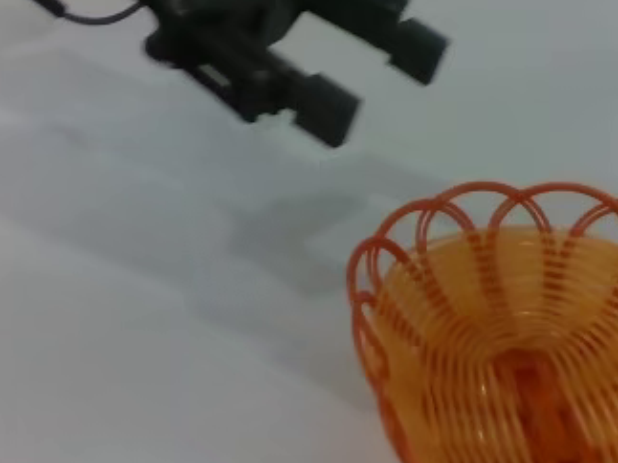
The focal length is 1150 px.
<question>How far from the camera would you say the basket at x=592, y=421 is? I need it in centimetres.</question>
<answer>37.1 cm</answer>
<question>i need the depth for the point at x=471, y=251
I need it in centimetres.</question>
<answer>40.5 cm</answer>
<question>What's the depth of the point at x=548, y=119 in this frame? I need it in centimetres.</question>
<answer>55.2 cm</answer>
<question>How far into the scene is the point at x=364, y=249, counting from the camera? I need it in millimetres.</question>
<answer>396 mm</answer>
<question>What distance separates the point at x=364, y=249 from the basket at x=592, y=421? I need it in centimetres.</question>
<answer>9.2 cm</answer>
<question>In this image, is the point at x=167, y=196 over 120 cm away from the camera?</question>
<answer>No</answer>
